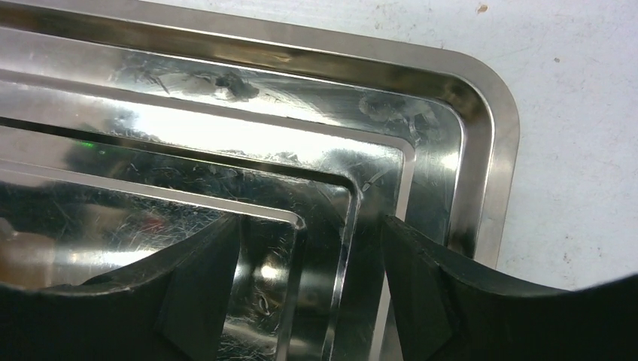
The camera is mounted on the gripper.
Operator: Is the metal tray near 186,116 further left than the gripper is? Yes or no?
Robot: yes
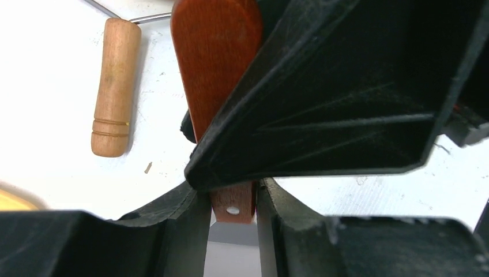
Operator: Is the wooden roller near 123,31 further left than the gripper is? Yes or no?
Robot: yes
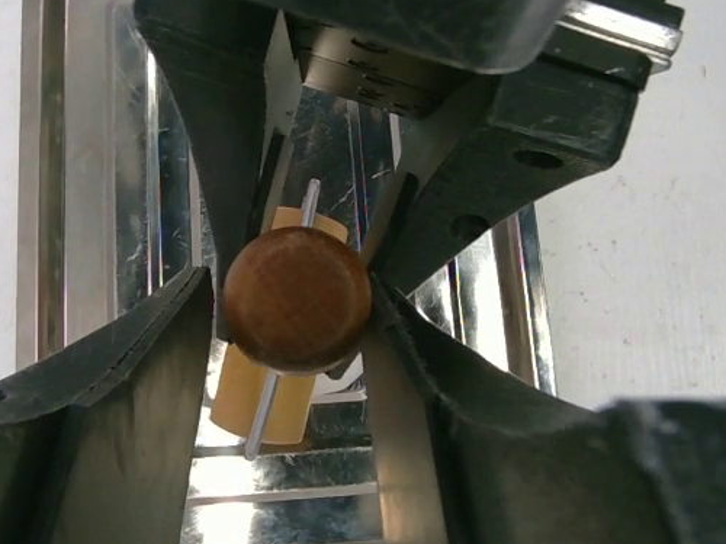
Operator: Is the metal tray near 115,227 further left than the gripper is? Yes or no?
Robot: yes
